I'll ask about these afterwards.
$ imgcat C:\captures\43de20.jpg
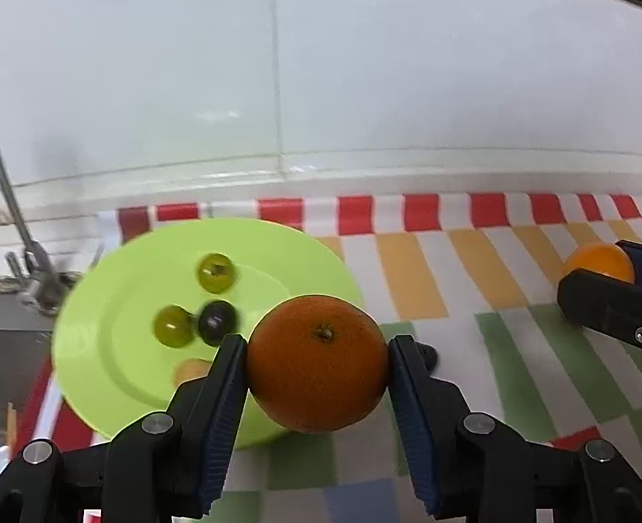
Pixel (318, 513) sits 18.8 centimeters from the camera.
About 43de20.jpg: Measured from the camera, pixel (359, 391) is 10.6 centimeters away.
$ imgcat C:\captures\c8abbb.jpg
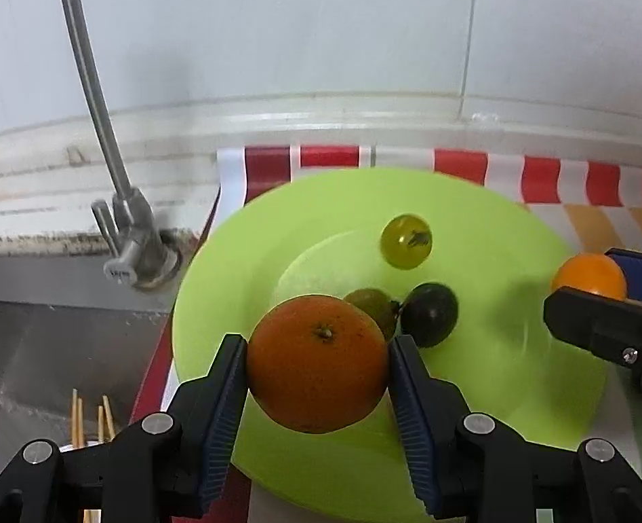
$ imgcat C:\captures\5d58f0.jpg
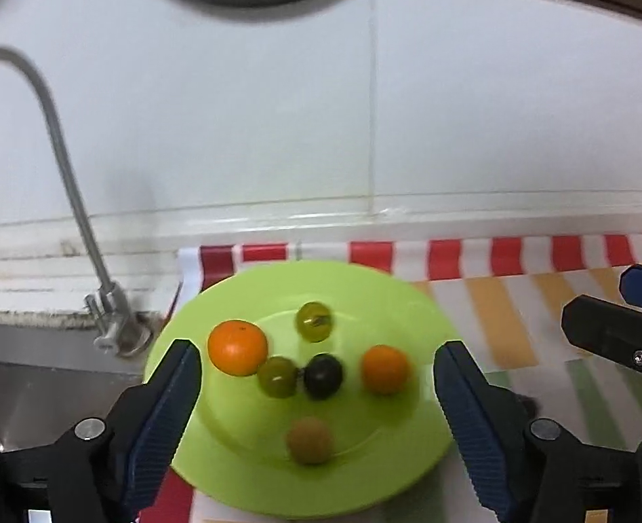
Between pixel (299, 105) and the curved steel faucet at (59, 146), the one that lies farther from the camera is pixel (299, 105).
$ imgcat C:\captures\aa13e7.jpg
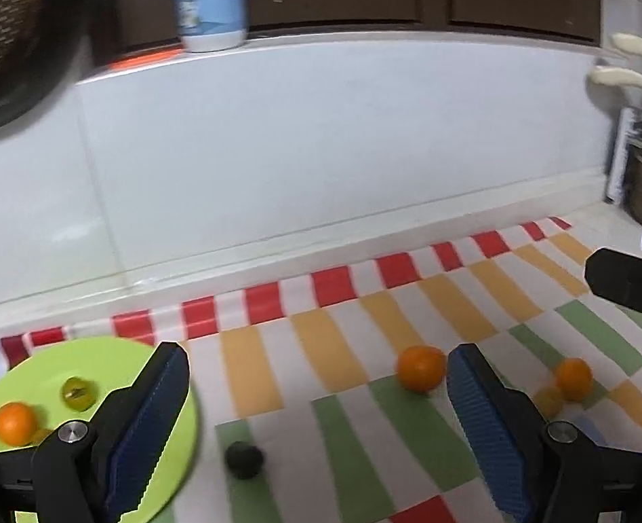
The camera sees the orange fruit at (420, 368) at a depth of 30.4 centimeters.
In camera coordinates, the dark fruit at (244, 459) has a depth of 25.3 centimeters.
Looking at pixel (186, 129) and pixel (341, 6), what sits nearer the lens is pixel (186, 129).
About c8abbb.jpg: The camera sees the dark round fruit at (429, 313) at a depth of 18.3 centimeters.
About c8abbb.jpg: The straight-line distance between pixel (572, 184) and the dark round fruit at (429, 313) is 20.3 centimeters.
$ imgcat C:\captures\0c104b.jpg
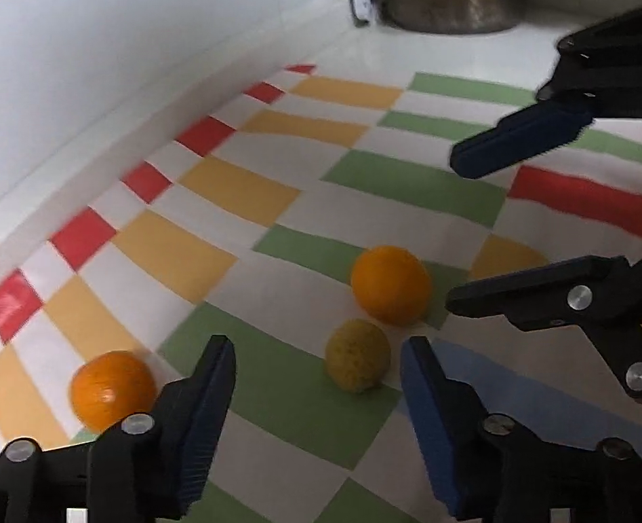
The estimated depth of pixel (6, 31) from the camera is 19.2 centimeters.
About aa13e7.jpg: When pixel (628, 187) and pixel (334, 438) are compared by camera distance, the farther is pixel (628, 187).
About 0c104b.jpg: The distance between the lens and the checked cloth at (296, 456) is 15.0 centimeters.
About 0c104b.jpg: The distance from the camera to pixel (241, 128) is 34.0 centimeters.
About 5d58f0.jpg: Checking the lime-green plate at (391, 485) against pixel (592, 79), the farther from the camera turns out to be pixel (592, 79).
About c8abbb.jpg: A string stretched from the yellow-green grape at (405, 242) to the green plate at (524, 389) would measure 9.8 centimeters.
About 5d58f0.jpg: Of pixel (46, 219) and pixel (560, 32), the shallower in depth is pixel (560, 32).
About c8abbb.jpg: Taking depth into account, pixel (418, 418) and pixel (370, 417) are 9.0 centimeters apart.
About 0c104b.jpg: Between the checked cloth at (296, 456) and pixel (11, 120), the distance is 28.2 centimeters.
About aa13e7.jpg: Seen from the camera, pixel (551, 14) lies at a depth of 47.7 centimeters.
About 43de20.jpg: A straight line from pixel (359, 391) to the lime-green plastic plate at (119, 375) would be 20.2 centimeters long.
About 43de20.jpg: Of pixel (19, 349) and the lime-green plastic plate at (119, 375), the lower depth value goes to the lime-green plastic plate at (119, 375).
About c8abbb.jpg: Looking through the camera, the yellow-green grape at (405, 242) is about 21.8 centimeters away.
